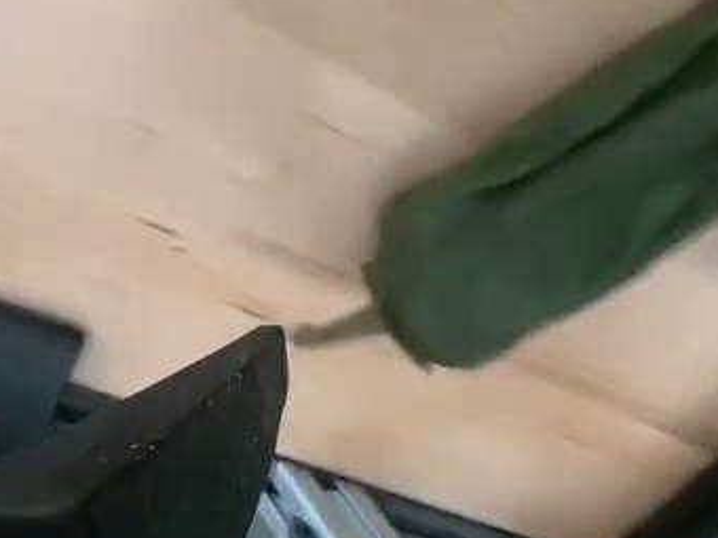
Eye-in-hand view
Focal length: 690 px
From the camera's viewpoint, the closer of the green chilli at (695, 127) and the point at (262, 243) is the green chilli at (695, 127).
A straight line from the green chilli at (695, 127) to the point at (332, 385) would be 107 mm long.
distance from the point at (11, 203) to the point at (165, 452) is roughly 94 mm
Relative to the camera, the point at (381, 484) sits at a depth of 196 mm.
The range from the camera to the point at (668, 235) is 112 mm.
